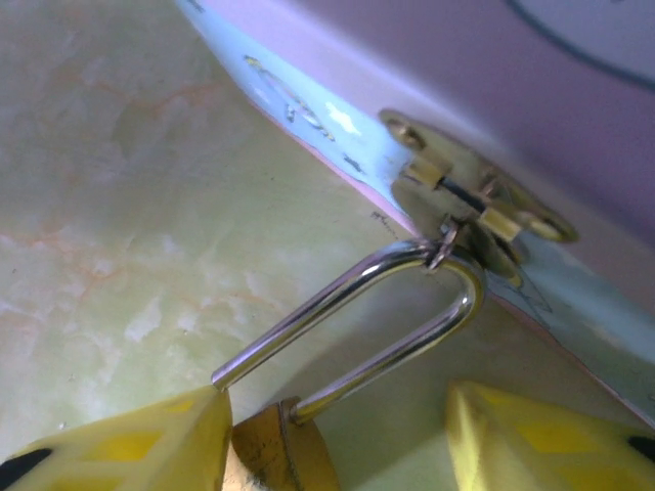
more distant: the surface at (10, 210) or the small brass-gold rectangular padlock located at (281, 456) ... The surface at (10, 210)
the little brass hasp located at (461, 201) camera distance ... 0.050 m
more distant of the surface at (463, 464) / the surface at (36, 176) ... The surface at (36, 176)
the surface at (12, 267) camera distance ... 0.133 m
